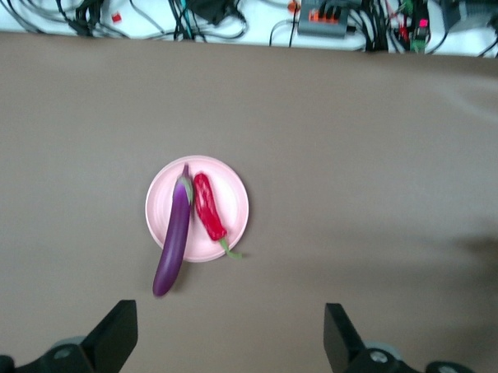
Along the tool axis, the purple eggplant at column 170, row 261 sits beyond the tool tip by 40.2 centimetres.
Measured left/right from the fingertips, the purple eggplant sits 13.5 centimetres to the left.
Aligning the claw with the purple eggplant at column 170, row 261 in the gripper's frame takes 13.5 centimetres to the left and 8.1 centimetres down.
